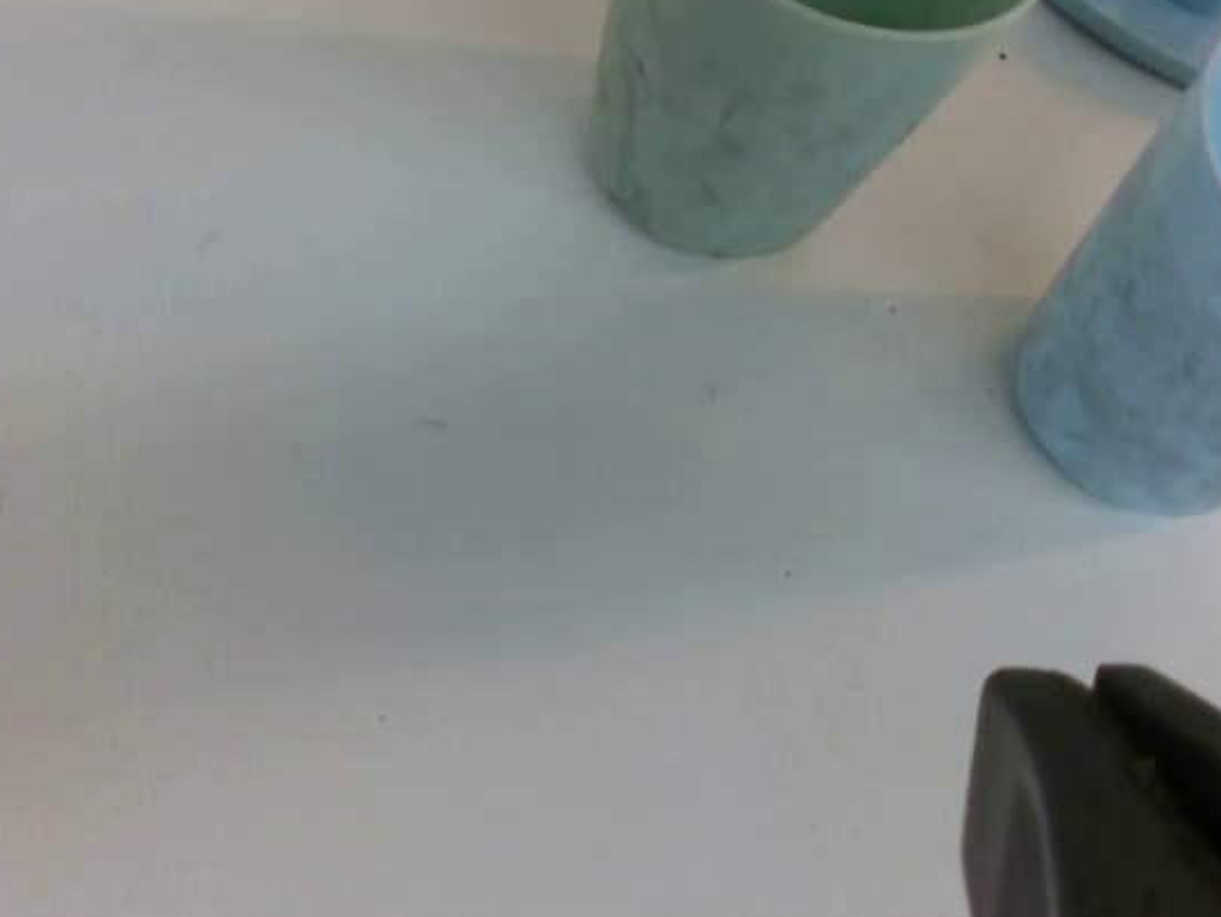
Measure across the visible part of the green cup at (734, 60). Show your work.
Physical span ~ 7.8 cm
Edge pixels: (598, 60), (977, 60)
Span in the image = 977 - 598 = 379 px
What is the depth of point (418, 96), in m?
0.32
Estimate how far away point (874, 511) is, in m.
0.29
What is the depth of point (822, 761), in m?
0.26
